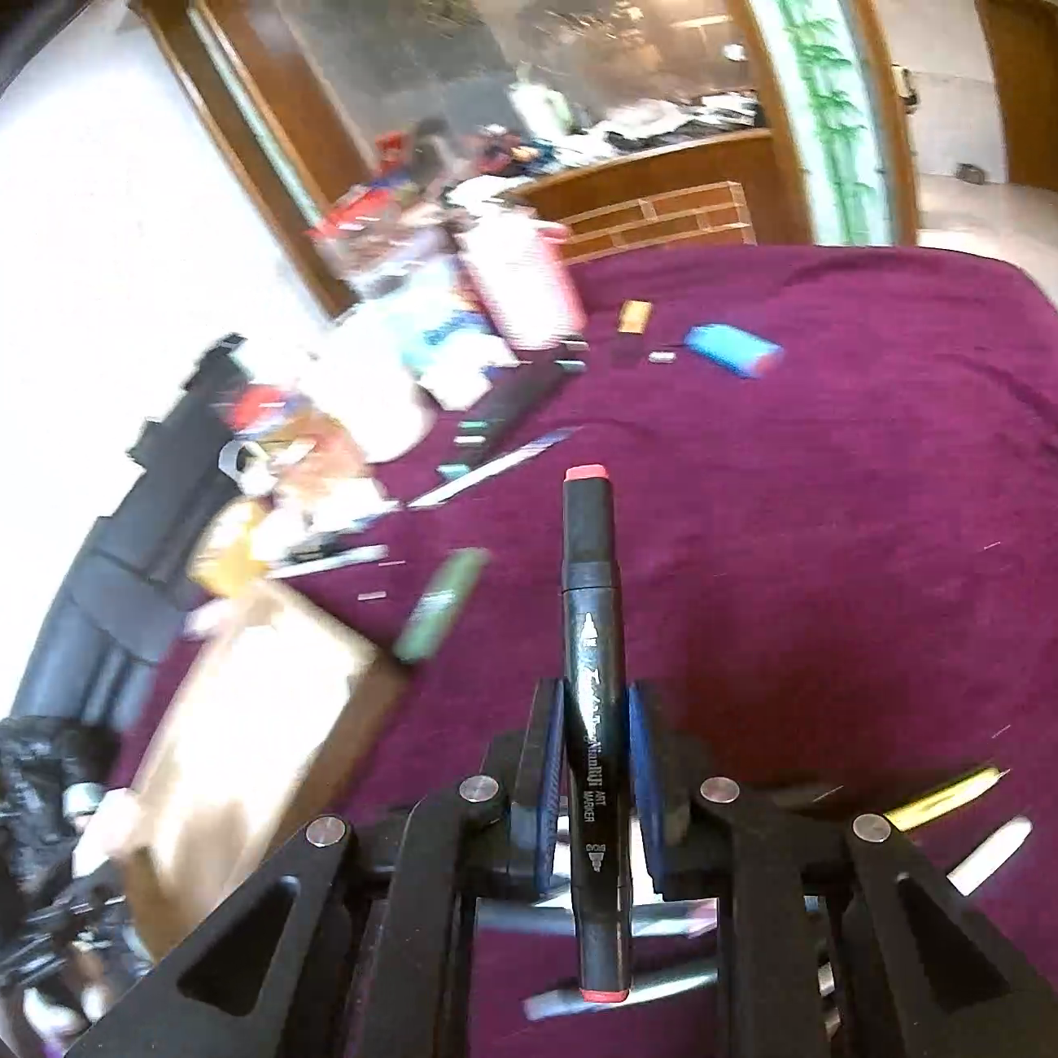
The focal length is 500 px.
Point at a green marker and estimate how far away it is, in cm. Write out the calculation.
Pixel: (443, 603)
Edge pixels: (405, 665), (473, 548)
Apparent span = √((473 − 405)² + (665 − 548)²) = 135 px
True span ≈ 8.6 cm
Distance from the camera = focal length × true span ÷ apparent span = 500 × 8.6 ÷ 135 = 31.9 cm
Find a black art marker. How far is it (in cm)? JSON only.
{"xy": [593, 619], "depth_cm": 12.0}
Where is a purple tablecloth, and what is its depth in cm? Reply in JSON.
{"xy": [882, 530], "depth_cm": 23.4}
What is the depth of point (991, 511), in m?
0.211
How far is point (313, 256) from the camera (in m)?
1.284
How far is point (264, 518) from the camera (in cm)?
42.8
